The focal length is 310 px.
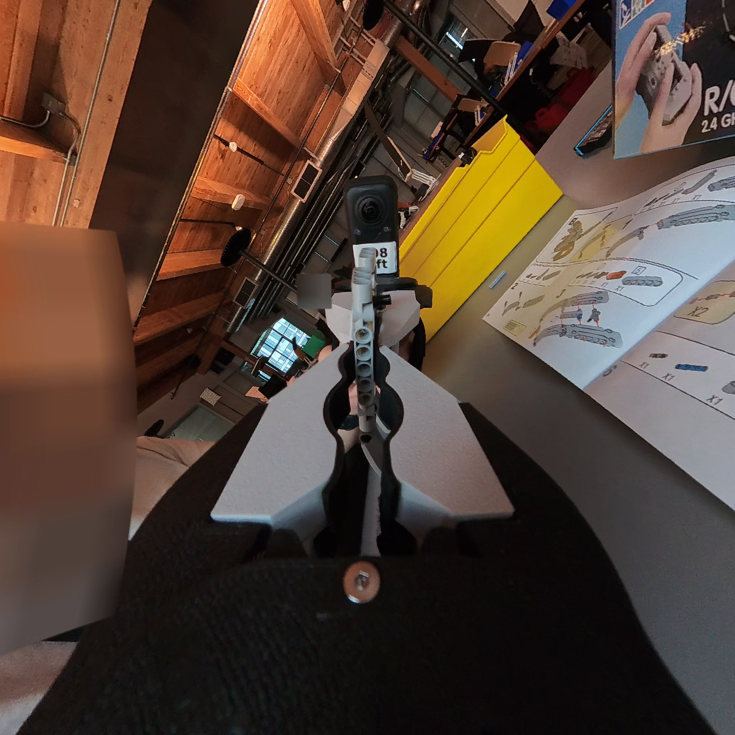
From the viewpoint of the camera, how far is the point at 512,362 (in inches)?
9.22

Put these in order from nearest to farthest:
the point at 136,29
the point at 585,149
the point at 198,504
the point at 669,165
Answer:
1. the point at 198,504
2. the point at 669,165
3. the point at 585,149
4. the point at 136,29

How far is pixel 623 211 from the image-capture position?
0.705ft

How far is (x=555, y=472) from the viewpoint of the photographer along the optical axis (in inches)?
5.87

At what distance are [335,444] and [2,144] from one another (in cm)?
337.5

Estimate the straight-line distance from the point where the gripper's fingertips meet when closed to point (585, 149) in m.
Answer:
0.38

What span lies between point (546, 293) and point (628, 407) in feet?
0.43

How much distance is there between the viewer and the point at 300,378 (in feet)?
0.35

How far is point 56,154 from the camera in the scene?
2.30m

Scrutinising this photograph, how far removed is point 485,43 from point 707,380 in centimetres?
376.0

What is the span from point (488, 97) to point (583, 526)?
129.81 inches

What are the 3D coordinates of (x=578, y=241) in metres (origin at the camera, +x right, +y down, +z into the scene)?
(0.172, -0.103, 0.251)

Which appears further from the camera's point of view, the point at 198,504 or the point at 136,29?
the point at 136,29

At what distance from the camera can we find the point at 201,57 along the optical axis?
7.167 ft

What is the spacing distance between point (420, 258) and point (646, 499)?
32.4 cm

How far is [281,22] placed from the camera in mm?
3988

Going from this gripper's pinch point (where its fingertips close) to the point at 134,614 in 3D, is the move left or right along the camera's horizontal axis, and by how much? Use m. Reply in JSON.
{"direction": "left", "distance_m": 0.036}

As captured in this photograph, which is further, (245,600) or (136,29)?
(136,29)

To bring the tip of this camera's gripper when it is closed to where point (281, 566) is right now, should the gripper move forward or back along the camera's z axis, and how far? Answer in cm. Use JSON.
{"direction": "back", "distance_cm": 10.1}

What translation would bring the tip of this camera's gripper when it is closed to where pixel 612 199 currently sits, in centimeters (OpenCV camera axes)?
(19.9, -12.2, 9.5)

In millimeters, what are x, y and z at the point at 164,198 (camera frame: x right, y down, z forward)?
(-1696, -1418, 2581)

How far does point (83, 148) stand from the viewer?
2.43 metres

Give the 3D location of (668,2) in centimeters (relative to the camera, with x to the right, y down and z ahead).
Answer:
(14.2, -17.2, 14.5)

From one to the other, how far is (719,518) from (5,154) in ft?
12.80

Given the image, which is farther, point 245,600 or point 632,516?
point 632,516

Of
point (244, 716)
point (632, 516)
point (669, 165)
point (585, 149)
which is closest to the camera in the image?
point (244, 716)

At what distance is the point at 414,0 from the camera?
4986 millimetres
